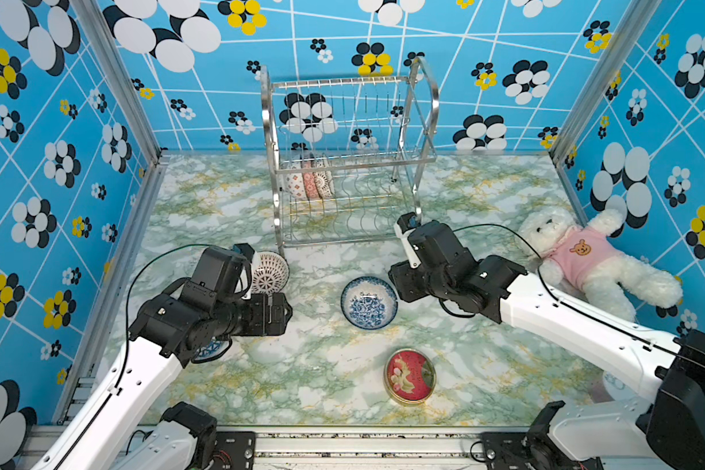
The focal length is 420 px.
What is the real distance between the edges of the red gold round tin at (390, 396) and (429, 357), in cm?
10.7
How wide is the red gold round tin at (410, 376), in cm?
9.6
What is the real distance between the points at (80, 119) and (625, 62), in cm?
124.4
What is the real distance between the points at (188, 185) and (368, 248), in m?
0.521
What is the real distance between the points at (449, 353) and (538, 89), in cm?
71.1
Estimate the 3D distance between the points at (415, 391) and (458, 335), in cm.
16.9
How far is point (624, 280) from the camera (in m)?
0.875
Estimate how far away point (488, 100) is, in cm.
112.9
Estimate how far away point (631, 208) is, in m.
0.984
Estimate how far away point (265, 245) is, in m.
1.031
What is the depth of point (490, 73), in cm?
107.4
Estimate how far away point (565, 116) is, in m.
1.169
